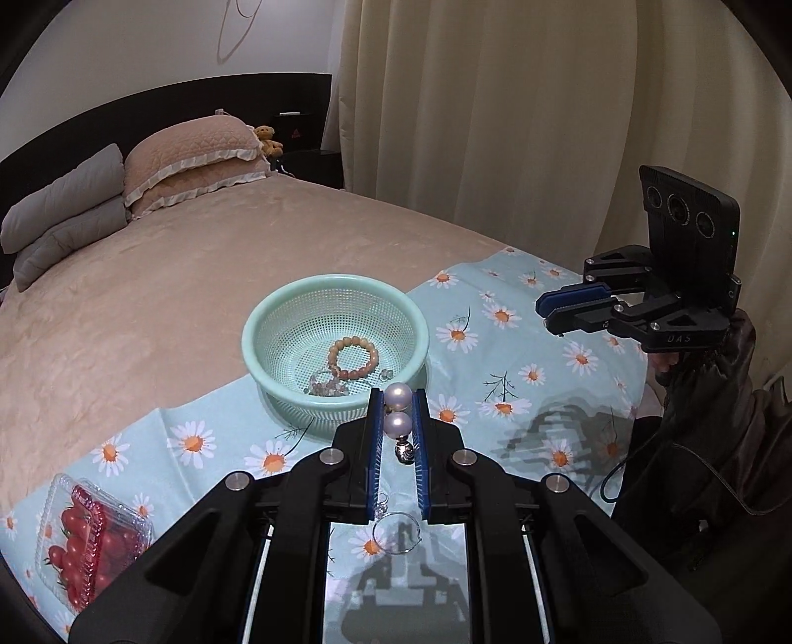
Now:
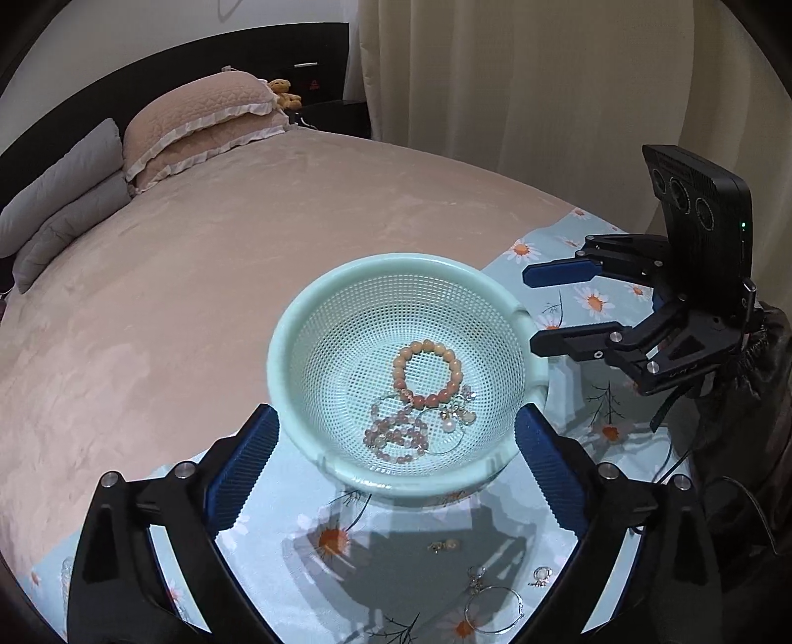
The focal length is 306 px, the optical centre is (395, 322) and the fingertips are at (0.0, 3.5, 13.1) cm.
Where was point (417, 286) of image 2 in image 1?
[352, 298]
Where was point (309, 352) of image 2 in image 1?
[270, 337]
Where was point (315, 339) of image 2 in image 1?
[276, 330]
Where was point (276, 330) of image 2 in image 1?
[249, 318]
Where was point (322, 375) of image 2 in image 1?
[279, 356]
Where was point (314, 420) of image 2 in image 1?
[269, 374]
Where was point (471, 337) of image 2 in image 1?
[388, 336]
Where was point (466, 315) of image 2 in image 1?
[385, 321]
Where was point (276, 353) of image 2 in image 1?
[249, 330]
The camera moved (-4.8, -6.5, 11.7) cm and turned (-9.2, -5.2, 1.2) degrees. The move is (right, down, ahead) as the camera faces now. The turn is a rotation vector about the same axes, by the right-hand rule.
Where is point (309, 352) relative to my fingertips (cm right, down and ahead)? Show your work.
Match in image 1: (270, 337)
Lens distortion: small
Without the rotation = (270, 337) rotated by (9.2, 5.2, -1.2) degrees = (301, 290)
Disparity in y = 290 - 352 = -62 px
Pixels from centre = 290 - 322 = -32 px
Depth = (focal length * move down - pixels from centre * move ahead) / disparity = (306 * (-6.5) - (-32) * 11.7) / (-62) = (-1989 - (-374.4)) / (-62) = -1614.6 / (-62) = 26.0 cm
Right of the camera ~ -7.6 cm
Down from the camera ~ 2.7 cm
Offset = (right, down, depth) - fingertips = (-7.6, 2.7, 26.0) - (0.0, 3.5, 13.1) = (-7.6, -0.8, 12.9) cm
Is that point where the fingertips would close? no
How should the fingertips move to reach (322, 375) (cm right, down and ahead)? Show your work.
Match in image 1: (279, 356)
Lens distortion: small
Without the rotation = (279, 356) rotated by (9.2, 5.2, -1.2) degrees = (311, 308)
Disparity in y = 308 - 375 = -67 px
Pixels from centre = 308 - 322 = -14 px
Depth = (focal length * move down - pixels from centre * move ahead) / disparity = (306 * (-6.5) - (-14) * 11.7) / (-67) = (-1989 - (-163.8)) / (-67) = -1825.2 / (-67) = 27.2 cm
Right of the camera ~ -6.7 cm
Down from the camera ~ 4.8 cm
Offset = (right, down, depth) - fingertips = (-6.7, 4.8, 27.2) - (0.0, 3.5, 13.1) = (-6.7, 1.3, 14.1) cm
Is that point where the fingertips would close? no
